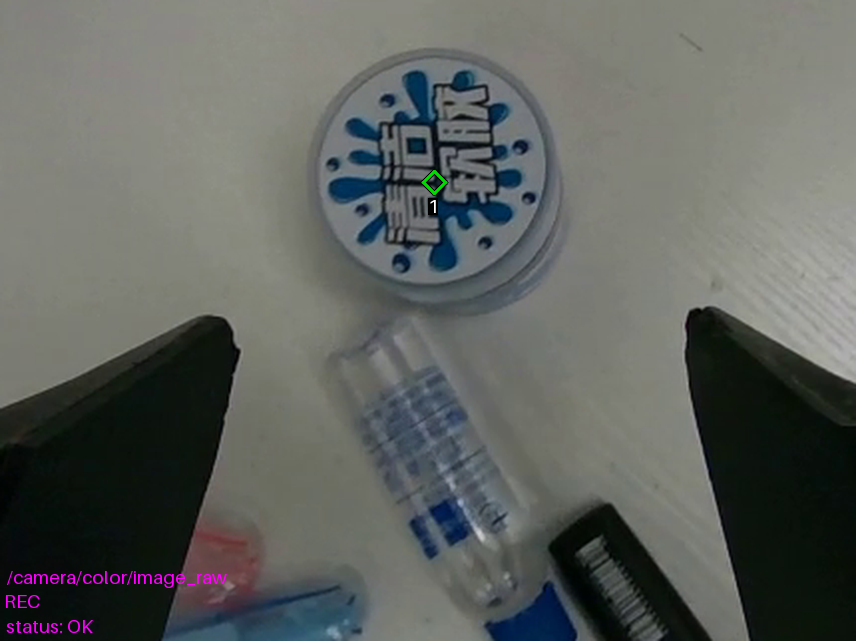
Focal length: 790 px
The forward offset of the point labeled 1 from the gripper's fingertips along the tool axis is 5.3 cm.
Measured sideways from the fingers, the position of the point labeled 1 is 0.7 cm left.
